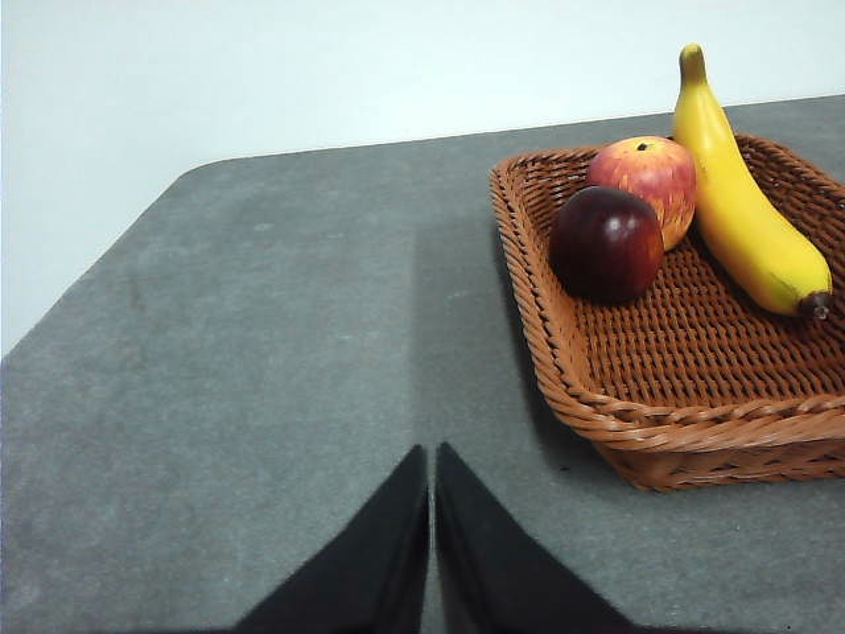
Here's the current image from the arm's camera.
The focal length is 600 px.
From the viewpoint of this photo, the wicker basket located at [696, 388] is 288 millimeters away.
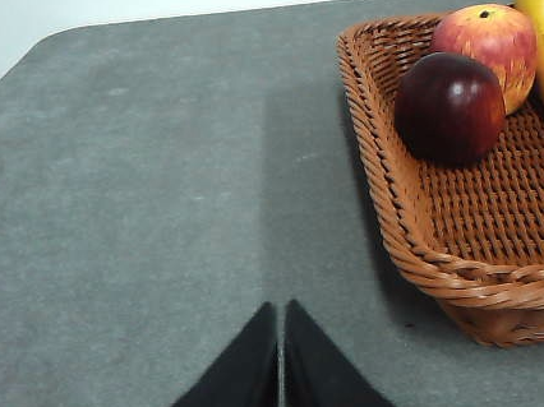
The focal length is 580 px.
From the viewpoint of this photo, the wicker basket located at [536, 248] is 288 millimeters away.
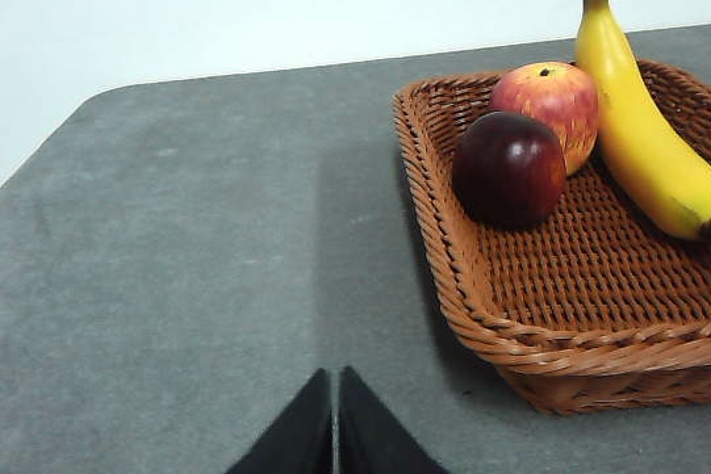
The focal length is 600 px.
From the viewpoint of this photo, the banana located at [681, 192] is 309 millimeters away.
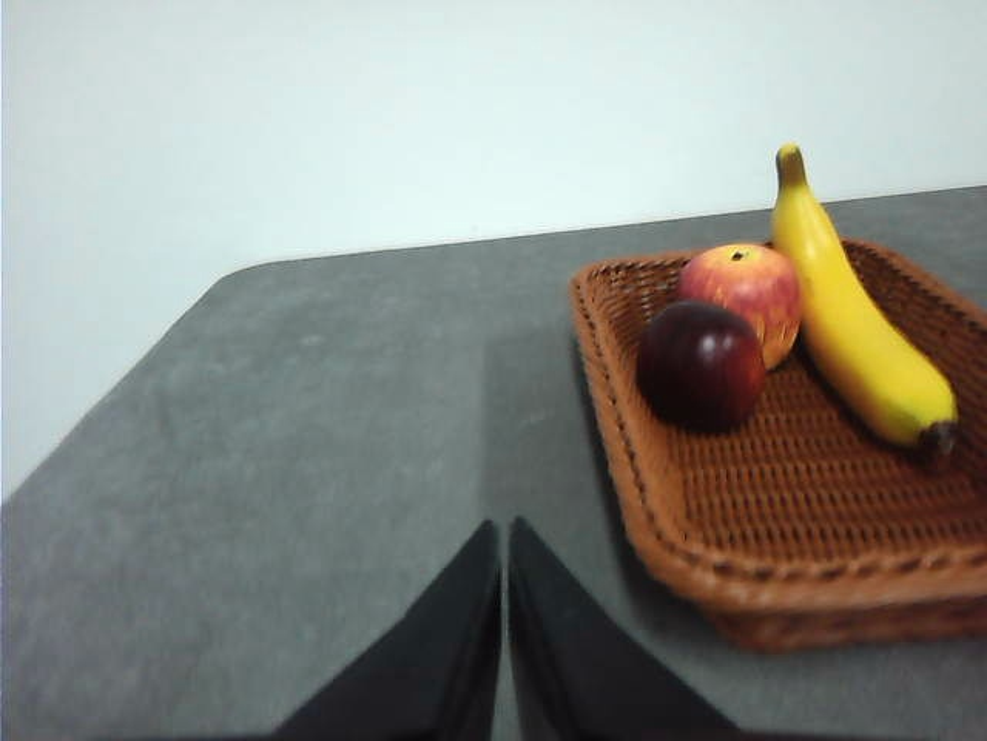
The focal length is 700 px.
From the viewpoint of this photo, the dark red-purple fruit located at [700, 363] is 337 millimeters away.
